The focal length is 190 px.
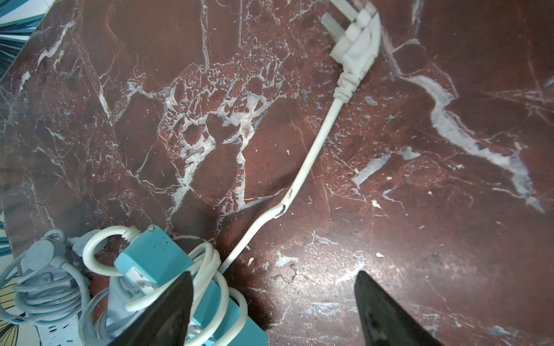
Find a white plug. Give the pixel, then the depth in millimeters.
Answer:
[356,51], 136 millimeters

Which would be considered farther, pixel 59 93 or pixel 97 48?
pixel 59 93

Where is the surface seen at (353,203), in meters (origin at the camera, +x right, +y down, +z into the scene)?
(0.069, 0.026, 0.164)

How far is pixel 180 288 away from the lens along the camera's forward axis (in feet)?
0.273

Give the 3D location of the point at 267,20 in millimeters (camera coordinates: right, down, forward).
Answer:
(-4, -123, 171)

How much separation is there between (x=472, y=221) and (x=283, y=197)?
0.140 m

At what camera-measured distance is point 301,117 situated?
0.560 ft

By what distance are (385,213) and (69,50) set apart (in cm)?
44.5

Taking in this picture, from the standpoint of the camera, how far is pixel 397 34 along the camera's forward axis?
0.139m

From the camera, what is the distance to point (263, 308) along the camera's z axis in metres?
0.209

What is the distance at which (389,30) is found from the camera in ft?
0.462

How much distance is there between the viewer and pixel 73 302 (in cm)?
30.3

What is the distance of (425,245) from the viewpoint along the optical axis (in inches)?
5.85

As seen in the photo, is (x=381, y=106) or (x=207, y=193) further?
(x=207, y=193)

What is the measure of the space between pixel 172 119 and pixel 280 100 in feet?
0.428

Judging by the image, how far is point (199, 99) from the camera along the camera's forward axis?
20.7cm

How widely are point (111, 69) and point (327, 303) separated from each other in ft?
1.179

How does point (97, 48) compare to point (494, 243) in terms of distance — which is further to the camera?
point (97, 48)
